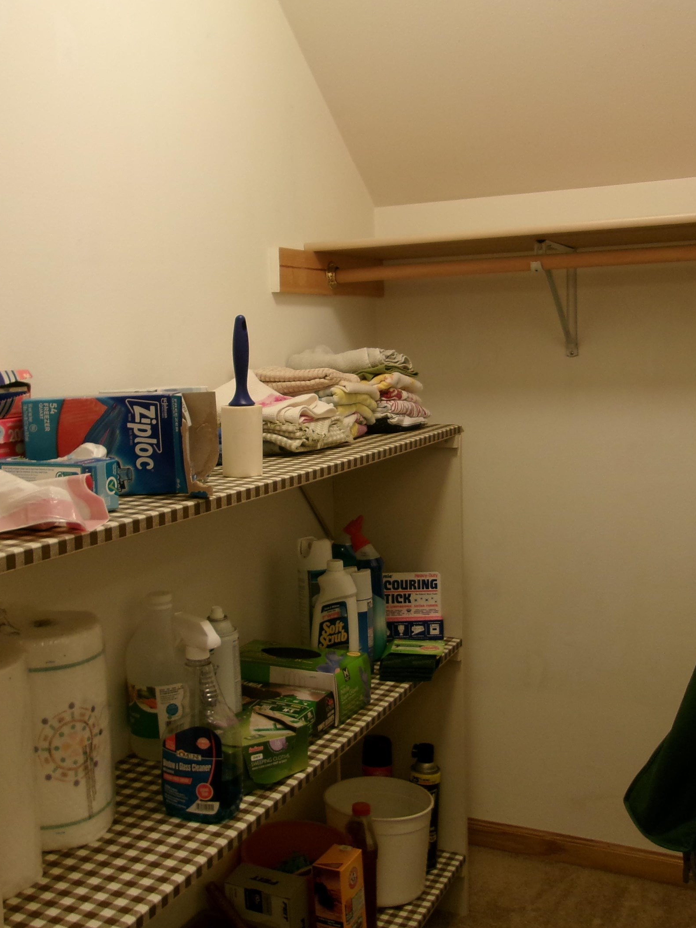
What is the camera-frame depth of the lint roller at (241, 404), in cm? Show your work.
Opposite edges: (241, 315), (241, 477)
Physical size across the view ≈ 23.4 cm
Apparent size = 477 - 315 = 162 px
Focal length ≈ 1050 px
Distance = focal length · physical size / apparent size = 1050 · 23.4 / 162 = 151.7 cm
